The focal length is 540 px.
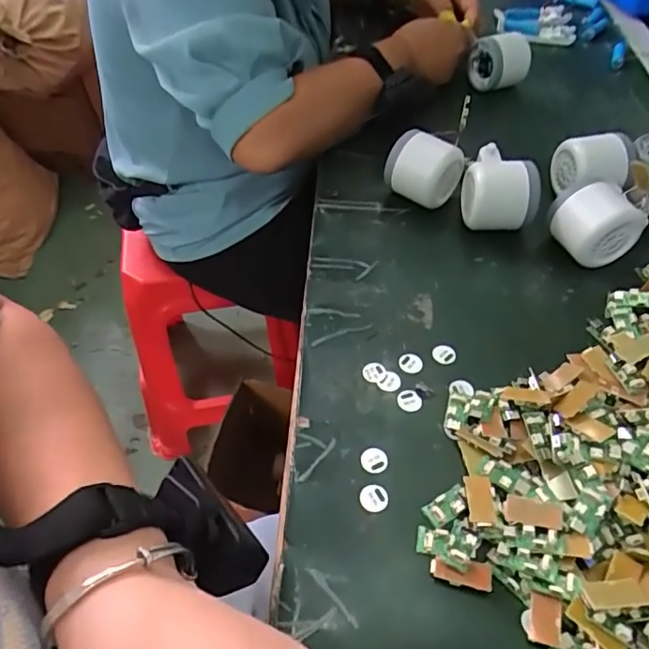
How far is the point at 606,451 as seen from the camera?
342 mm

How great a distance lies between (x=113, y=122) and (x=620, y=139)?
0.616m

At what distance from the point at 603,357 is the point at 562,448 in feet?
0.307

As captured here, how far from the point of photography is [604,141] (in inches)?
20.81

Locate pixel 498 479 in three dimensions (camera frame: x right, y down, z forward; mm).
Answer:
(108, 97, 338)

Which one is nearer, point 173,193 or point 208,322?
point 173,193

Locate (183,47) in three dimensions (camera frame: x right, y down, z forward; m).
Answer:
(-0.136, -0.267, 0.524)

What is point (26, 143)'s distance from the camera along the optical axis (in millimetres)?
1822

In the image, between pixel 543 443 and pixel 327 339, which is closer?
pixel 543 443

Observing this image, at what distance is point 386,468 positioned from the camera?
1.148 ft

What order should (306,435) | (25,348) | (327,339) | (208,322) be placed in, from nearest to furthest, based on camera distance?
(25,348), (306,435), (327,339), (208,322)

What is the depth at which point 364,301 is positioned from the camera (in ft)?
1.467

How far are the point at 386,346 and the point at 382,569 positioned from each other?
16.4 centimetres

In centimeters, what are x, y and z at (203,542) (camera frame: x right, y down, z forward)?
(-5.5, 9.9, 24.7)

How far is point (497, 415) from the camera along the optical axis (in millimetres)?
368

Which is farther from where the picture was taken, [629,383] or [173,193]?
[173,193]

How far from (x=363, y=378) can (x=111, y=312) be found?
4.109ft

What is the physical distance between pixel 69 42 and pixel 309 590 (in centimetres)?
181.1

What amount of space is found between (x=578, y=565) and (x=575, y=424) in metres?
0.090

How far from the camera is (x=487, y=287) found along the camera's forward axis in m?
0.467

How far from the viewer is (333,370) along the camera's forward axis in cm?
39.9

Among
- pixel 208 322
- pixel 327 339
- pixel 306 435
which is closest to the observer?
pixel 306 435

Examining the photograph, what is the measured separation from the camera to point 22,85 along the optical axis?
1.542 m
